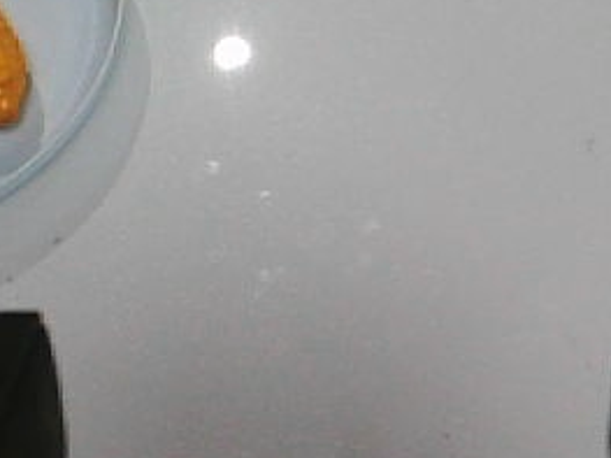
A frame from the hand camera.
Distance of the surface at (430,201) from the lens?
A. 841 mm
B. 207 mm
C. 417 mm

C. 417 mm

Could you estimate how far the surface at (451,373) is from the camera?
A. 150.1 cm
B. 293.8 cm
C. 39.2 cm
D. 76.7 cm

C. 39.2 cm

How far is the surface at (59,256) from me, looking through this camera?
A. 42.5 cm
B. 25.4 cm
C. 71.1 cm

A. 42.5 cm

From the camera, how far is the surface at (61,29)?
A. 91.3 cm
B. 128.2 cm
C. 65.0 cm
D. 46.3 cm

D. 46.3 cm

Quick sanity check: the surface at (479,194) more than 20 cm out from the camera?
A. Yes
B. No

A. Yes

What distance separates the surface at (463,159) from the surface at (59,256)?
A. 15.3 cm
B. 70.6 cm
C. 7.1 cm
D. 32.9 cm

A. 15.3 cm

